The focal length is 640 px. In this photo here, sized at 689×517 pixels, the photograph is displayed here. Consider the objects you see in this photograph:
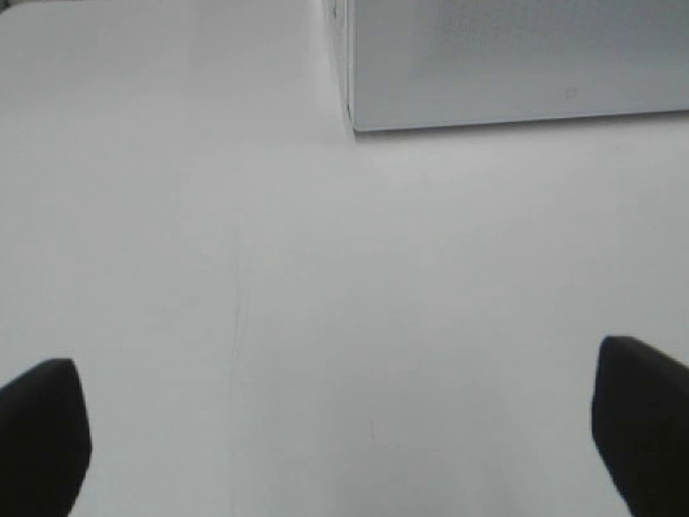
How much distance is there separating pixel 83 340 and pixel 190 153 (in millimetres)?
180

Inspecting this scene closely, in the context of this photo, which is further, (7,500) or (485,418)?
(485,418)

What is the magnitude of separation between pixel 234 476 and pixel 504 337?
0.624 ft

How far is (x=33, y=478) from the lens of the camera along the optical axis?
0.337 ft

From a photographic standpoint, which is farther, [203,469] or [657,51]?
[657,51]

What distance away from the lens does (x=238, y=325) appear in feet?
1.42

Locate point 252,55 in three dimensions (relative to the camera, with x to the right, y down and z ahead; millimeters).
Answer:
(-88, -194, 605)

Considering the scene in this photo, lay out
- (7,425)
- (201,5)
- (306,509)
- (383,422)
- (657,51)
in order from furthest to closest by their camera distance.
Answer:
(201,5)
(657,51)
(383,422)
(306,509)
(7,425)

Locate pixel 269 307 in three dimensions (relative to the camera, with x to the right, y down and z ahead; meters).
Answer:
(-0.052, 0.033, 0.440)

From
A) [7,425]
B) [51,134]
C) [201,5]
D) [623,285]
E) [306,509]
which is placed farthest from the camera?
[201,5]

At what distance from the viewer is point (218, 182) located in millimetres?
509

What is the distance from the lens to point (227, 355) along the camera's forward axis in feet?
1.37

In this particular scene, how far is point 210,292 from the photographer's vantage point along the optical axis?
447mm

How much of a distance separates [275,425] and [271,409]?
0.01m

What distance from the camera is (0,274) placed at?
0.46 m

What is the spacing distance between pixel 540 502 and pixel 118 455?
0.794 ft

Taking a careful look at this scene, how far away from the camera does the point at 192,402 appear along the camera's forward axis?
400 millimetres

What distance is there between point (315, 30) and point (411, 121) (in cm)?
17.6

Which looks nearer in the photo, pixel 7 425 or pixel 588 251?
pixel 7 425

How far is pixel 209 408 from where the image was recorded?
15.63 inches

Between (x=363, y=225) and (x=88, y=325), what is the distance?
0.20 meters

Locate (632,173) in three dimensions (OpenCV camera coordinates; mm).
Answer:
(228, -67, 508)

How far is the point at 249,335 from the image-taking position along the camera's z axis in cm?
42.7
